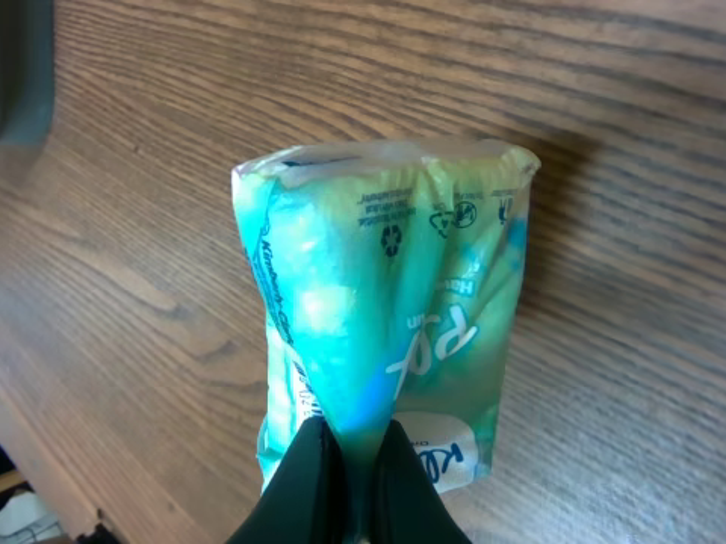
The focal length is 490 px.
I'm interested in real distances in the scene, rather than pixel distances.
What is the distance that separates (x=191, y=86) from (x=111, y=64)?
0.212ft

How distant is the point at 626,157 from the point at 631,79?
18mm

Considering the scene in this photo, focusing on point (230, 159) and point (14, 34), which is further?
point (14, 34)

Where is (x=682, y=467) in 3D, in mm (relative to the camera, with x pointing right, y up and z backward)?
(81, -50, -126)

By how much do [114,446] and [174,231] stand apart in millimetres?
169

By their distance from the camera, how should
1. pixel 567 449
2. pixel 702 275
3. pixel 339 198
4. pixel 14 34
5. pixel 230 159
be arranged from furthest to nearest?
pixel 14 34 > pixel 230 159 > pixel 567 449 > pixel 702 275 > pixel 339 198

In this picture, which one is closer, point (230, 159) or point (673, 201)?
point (673, 201)

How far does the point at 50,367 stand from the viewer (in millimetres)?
346

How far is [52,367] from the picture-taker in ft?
1.129

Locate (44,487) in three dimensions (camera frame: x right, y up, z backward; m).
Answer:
(-0.266, -0.180, -0.398)

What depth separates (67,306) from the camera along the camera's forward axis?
31.2 cm

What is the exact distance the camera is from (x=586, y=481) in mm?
141

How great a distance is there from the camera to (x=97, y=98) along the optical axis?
0.250 meters

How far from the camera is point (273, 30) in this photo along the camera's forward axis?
0.579 feet

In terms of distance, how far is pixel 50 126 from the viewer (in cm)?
28.3

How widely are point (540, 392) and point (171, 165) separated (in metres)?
0.182

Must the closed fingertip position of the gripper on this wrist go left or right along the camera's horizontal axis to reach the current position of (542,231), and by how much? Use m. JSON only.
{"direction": "right", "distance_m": 0.052}

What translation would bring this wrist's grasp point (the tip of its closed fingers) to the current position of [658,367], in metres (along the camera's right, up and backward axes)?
(0.078, 0.010, -0.030)

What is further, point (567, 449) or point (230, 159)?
point (230, 159)

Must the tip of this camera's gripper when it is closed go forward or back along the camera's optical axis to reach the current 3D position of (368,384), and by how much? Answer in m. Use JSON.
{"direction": "back", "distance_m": 0.018}

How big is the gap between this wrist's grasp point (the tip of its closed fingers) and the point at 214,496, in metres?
0.194

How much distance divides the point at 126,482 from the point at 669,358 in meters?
0.316

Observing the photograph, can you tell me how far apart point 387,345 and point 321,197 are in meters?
0.026

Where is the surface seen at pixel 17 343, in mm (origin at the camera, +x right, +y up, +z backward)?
(-273, -57, -377)

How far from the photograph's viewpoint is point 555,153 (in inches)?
5.12

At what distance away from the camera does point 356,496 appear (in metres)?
0.080

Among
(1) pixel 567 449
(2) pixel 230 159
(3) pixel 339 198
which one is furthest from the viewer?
(2) pixel 230 159
